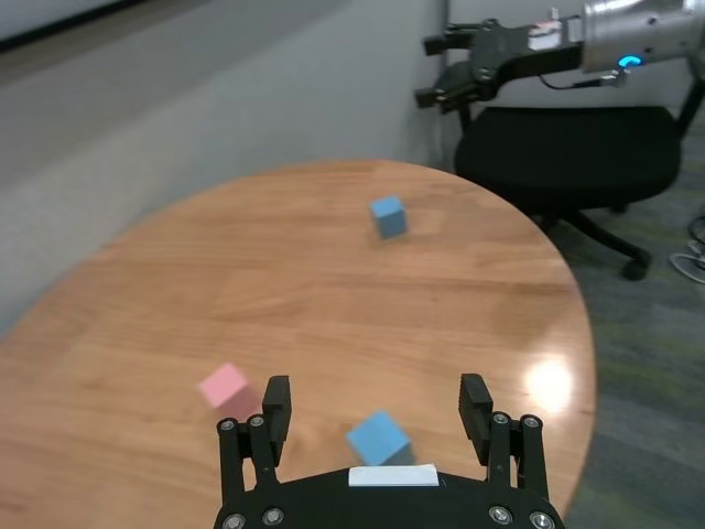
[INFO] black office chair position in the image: (561,154)
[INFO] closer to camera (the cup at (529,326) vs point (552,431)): not in view
